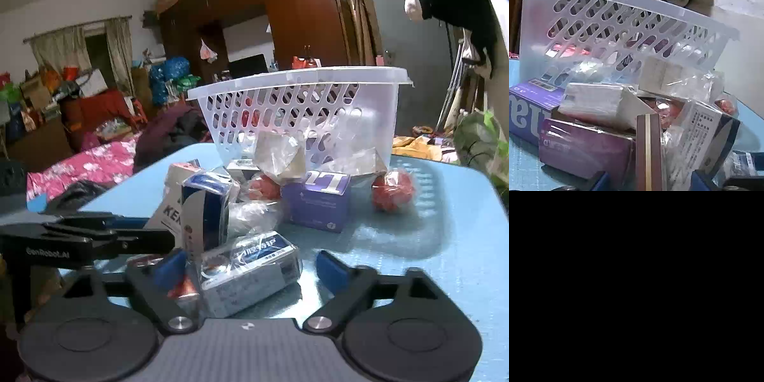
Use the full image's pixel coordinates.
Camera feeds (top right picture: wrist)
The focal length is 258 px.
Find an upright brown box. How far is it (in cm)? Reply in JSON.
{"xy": [649, 159], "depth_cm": 14.8}
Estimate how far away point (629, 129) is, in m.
0.171
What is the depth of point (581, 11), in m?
0.225
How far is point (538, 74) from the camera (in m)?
0.252
